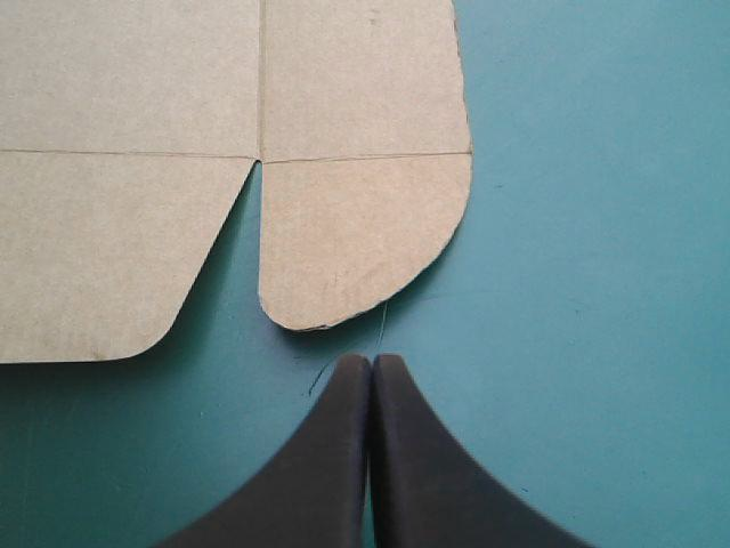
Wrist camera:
1. does the camera sit more than 600 millimetres from the point at (631,152)
Options: Yes | No
No
2. What's the depth to the point at (627,145)?
Options: 113 millimetres | 243 millimetres | 24 millimetres | 53 millimetres
243 millimetres
3. Does the gap between the lens and the point at (374,420) exceed 190 millimetres?
Options: No | Yes
No
